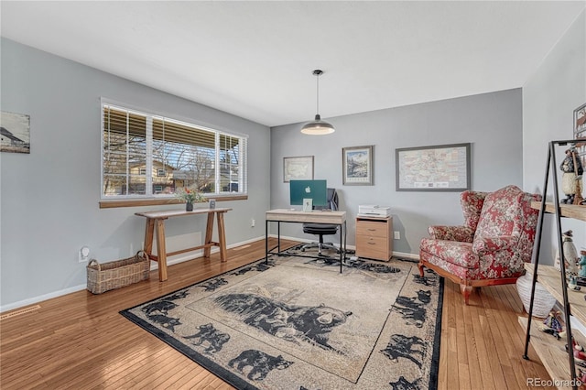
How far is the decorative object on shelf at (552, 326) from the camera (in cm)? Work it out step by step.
Edges: (554, 310), (554, 337)
Real span ≈ 17.8 cm
Span in the image = 337 − 310 = 27 px
Focal length ≈ 250 px
Depth = focal length × real span ÷ span in the image = 250 × 17.8 ÷ 27 = 164.8 cm
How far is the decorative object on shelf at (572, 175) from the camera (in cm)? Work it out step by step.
Edges: (571, 146), (575, 204)
Real span ≈ 33.9 cm
Span in the image = √((575 − 571)² + (204 − 146)²) = 58 px
Depth = focal length × real span ÷ span in the image = 250 × 33.9 ÷ 58 = 146.1 cm
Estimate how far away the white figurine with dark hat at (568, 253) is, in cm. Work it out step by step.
Edges: (570, 229), (568, 283)
Real span ≈ 32.1 cm
Span in the image = √((570 − 568)² + (283 − 229)²) = 54 px
Depth = focal length × real span ÷ span in the image = 250 × 32.1 ÷ 54 = 148.6 cm
